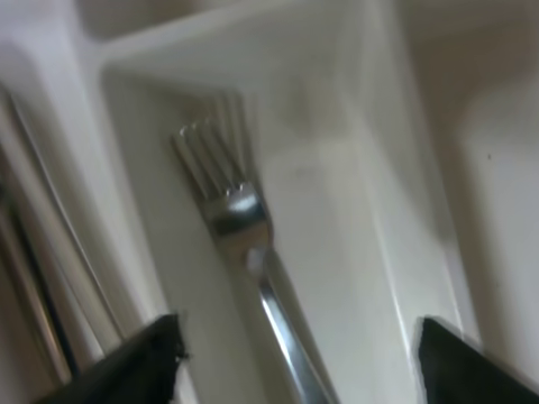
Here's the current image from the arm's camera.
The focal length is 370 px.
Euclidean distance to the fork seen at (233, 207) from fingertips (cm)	8.4
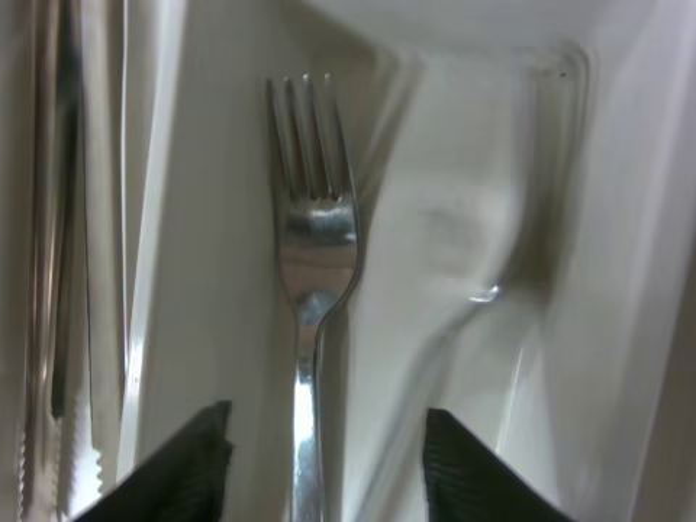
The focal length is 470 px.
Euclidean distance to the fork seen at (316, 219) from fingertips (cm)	6.5
